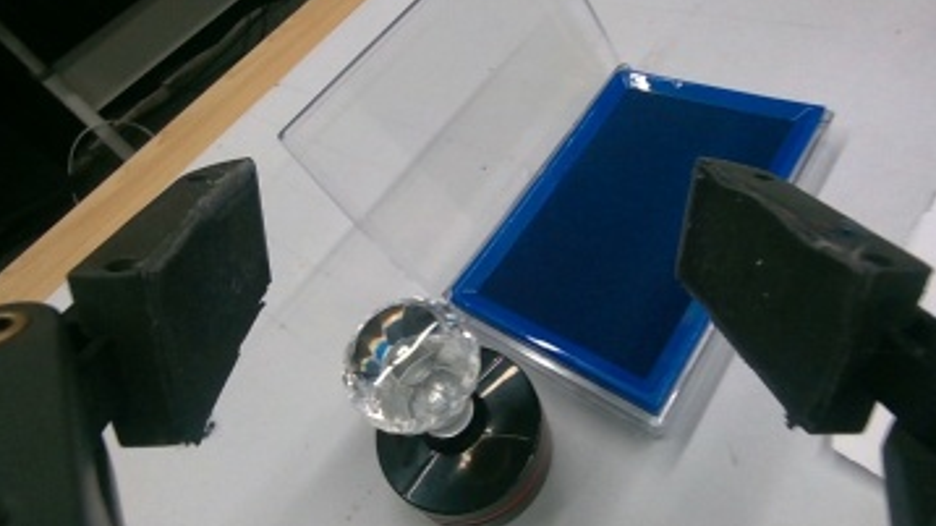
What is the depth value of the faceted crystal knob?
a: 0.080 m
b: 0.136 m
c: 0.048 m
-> b: 0.136 m
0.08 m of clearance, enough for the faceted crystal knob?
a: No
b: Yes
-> b: Yes
